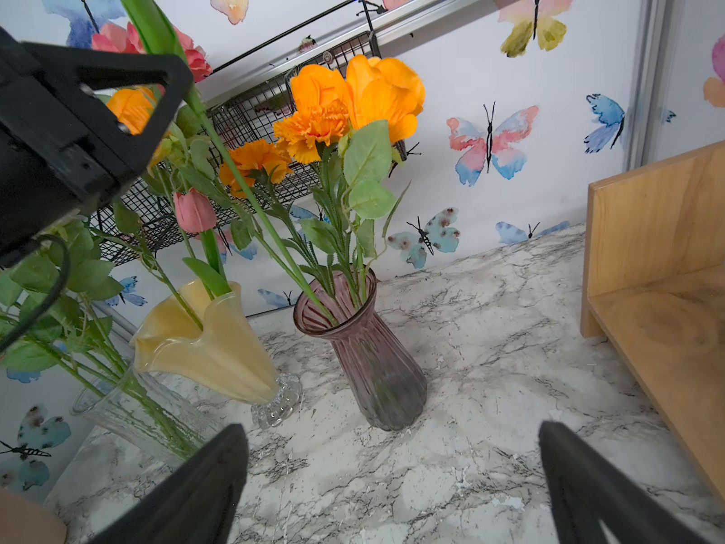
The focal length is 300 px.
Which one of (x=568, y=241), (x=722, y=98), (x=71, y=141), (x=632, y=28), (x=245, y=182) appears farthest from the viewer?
(x=568, y=241)

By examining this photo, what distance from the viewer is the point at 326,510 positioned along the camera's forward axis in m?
0.389

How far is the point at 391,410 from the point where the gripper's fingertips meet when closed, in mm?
317

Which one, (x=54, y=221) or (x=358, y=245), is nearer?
(x=54, y=221)

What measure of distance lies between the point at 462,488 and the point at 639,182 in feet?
1.165

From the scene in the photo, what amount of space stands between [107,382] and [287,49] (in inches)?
19.35

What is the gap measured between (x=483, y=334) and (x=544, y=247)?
21.3cm

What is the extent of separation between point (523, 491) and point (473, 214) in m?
0.412

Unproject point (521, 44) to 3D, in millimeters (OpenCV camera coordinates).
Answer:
(237, -314, 430)

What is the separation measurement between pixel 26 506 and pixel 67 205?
1.938 feet

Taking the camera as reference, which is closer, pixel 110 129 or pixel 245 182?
pixel 110 129

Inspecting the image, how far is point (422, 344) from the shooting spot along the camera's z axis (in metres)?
0.506

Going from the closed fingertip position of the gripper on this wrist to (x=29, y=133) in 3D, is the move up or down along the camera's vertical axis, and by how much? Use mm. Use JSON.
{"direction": "up", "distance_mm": 107}

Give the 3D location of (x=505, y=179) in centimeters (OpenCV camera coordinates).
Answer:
(26.2, -15.6, 53.0)

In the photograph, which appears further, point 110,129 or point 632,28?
point 632,28

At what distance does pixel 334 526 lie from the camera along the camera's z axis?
0.373 m

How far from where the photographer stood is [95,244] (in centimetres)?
42.2

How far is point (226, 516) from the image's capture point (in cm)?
9.0

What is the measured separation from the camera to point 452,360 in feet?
1.513

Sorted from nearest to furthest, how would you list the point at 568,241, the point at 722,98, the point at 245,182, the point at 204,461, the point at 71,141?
the point at 204,461 → the point at 71,141 → the point at 245,182 → the point at 722,98 → the point at 568,241

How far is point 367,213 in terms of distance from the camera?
10.74 inches

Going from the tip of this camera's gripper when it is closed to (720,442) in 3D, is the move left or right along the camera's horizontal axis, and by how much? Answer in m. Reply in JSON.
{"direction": "right", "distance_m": 0.286}

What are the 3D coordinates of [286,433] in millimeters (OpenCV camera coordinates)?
(-117, 237, 492)

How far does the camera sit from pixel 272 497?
16.90 inches

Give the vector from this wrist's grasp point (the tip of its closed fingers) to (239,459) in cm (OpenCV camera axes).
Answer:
(-4.5, 0.3, 0.0)

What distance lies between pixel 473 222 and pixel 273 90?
0.402 metres

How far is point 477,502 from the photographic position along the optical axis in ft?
1.080
